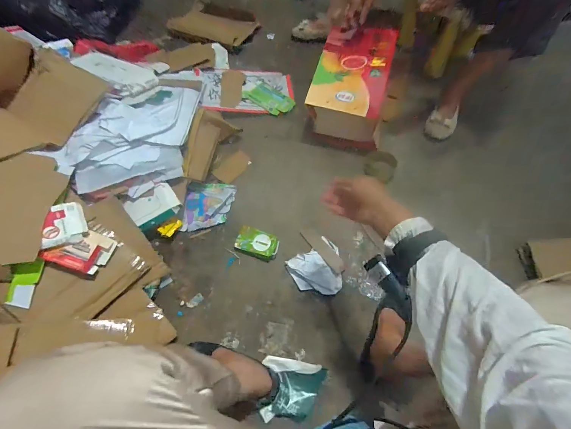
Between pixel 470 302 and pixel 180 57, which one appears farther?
pixel 180 57

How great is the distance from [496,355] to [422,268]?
0.108 meters

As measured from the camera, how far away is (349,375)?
662 mm

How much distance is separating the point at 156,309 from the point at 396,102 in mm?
1049

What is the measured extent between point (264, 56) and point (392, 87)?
0.541m

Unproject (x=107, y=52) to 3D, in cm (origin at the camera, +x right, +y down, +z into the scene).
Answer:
(-66.6, -60.8, 106.4)

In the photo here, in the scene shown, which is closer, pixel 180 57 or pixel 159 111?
pixel 159 111

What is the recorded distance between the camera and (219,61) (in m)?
1.072

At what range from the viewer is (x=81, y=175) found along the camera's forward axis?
71.6 cm

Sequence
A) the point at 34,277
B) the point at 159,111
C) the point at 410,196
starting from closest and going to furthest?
1. the point at 34,277
2. the point at 159,111
3. the point at 410,196

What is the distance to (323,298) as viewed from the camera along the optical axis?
742mm

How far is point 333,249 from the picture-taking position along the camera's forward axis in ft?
2.589

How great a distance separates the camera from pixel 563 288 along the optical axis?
1.154ft

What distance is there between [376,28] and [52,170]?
1.077 meters

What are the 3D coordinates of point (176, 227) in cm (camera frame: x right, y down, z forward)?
(-30.8, 3.8, 80.1)

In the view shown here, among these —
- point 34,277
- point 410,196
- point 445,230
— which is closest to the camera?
point 34,277

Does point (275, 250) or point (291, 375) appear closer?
point (291, 375)

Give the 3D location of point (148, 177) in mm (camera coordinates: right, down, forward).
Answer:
(-372, -101, 770)

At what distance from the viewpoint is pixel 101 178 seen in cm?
72.6

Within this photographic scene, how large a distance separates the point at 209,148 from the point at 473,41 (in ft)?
2.770

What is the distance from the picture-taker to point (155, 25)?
1.397 meters

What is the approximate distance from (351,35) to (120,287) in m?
1.077

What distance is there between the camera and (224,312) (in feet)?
2.355
